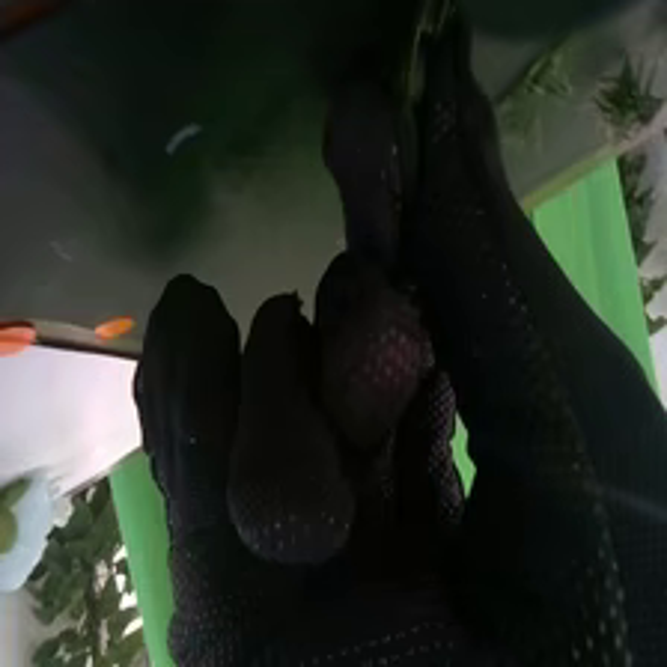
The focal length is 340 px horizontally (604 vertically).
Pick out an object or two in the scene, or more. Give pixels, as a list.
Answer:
- thin green stem (415, 58)

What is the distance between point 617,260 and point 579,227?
14.5 cm

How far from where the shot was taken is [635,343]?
1.171m

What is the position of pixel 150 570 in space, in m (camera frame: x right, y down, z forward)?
(-0.694, 0.501, 1.244)

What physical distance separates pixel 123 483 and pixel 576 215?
69.10 inches

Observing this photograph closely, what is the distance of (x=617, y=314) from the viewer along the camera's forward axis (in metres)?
1.181

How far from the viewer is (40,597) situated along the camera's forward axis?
7.609ft

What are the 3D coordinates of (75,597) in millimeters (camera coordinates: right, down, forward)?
(-1899, 1090, 2430)

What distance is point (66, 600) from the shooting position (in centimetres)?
239.6

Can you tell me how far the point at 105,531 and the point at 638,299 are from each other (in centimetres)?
326.9

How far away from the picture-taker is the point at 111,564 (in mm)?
2609

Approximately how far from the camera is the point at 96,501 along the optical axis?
252.3 cm

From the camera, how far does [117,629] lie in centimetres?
258.4

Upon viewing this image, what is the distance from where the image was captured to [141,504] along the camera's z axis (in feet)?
4.099

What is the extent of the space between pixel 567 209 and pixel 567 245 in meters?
0.074
